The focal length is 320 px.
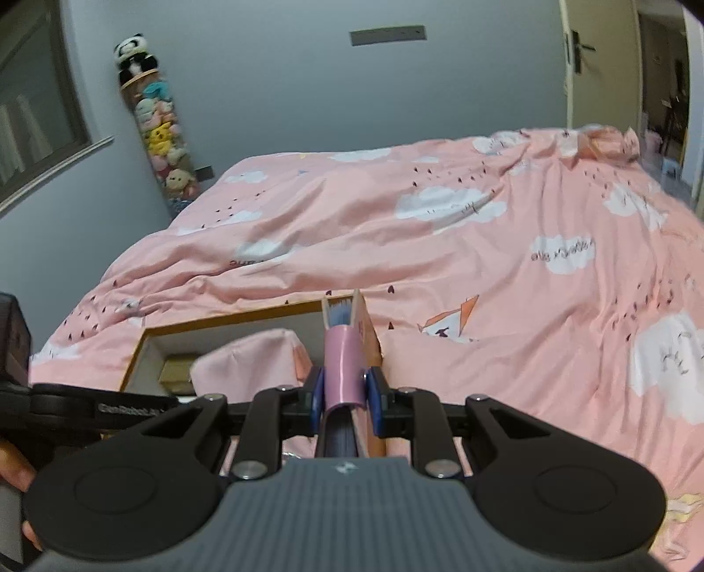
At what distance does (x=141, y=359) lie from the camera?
359 mm

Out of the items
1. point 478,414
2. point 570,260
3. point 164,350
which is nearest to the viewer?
point 478,414

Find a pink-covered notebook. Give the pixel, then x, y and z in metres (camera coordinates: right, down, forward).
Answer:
[346,357], at (0.000, 0.024, 0.127)

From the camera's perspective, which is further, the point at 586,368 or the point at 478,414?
the point at 586,368

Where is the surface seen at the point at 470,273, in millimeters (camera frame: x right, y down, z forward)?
(193, -35, 490)

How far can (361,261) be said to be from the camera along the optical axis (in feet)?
1.75

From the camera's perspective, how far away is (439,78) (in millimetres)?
1513

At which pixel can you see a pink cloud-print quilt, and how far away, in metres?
[484, 247], 0.536 metres

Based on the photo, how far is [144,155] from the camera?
170.0 centimetres

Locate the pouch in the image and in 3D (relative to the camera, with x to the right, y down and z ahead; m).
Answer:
[251,361], at (-0.070, 0.048, 0.232)

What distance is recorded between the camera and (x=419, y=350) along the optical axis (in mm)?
365

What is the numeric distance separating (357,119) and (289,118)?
0.40 m

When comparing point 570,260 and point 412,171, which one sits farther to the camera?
point 412,171

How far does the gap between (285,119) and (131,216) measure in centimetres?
109.5

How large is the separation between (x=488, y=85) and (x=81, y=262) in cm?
239.2

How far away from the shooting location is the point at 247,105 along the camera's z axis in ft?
5.56

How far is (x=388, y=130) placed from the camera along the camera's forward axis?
175.1 centimetres

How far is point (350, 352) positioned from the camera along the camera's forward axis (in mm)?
129

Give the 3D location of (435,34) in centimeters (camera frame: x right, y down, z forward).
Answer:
(49.4, -144.6, 135.4)

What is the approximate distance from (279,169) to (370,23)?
117.7 cm
